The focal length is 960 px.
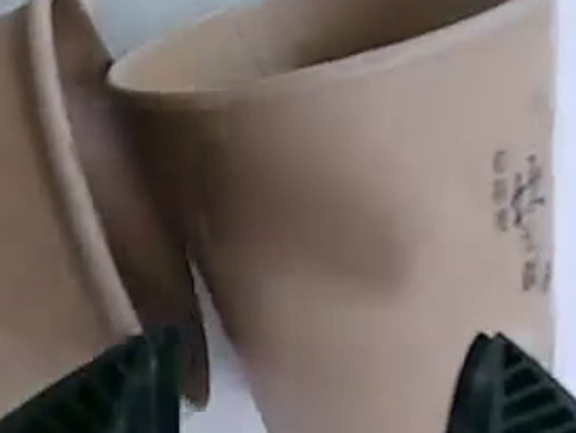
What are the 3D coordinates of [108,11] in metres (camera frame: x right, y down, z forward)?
(-0.035, -0.040, 0.187)

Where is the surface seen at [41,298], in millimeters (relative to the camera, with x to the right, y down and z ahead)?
(-33, 11, 128)

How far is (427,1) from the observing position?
0.597 ft

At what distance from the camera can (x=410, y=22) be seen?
0.607ft

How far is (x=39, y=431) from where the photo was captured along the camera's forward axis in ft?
0.354

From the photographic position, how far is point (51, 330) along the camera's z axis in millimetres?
130

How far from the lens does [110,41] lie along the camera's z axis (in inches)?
7.42

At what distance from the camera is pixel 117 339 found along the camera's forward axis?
0.429 feet

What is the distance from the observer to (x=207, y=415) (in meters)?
0.207

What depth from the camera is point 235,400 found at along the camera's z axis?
8.20 inches

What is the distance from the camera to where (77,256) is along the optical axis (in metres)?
0.126
